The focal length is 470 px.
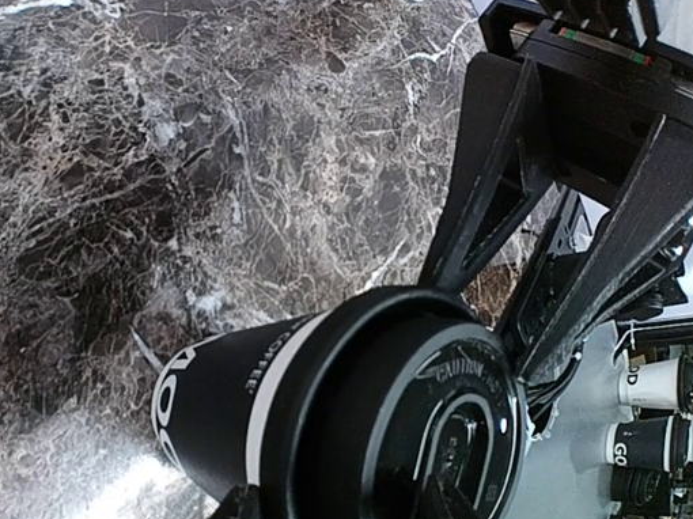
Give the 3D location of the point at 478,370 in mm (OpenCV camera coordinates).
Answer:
(34, 28, 114)

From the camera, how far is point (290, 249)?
0.782 feet

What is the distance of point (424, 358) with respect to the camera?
0.322 ft

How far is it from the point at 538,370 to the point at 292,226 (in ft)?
0.511

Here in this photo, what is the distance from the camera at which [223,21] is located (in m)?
0.226

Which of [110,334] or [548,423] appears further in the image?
[548,423]

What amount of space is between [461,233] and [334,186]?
5.72 inches

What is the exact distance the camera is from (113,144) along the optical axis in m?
0.179

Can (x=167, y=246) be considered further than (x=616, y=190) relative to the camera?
Yes

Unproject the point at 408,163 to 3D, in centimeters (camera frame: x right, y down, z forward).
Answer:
(4.4, -6.7, 32.2)

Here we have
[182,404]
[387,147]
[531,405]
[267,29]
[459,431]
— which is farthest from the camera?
[531,405]

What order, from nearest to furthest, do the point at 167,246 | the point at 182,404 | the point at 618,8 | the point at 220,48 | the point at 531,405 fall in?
1. the point at 618,8
2. the point at 182,404
3. the point at 167,246
4. the point at 220,48
5. the point at 531,405

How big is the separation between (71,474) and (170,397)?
57 millimetres

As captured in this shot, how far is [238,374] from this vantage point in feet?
0.397

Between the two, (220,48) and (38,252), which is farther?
(220,48)

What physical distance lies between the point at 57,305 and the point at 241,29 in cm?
17.5

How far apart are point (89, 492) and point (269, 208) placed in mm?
158

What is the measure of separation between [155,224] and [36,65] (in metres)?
0.090

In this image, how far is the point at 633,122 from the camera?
0.360 ft

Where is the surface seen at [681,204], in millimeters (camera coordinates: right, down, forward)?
(82, -13, 94)

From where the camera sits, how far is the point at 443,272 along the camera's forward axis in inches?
5.32

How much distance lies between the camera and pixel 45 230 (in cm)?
15.5

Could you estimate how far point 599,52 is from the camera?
0.112m
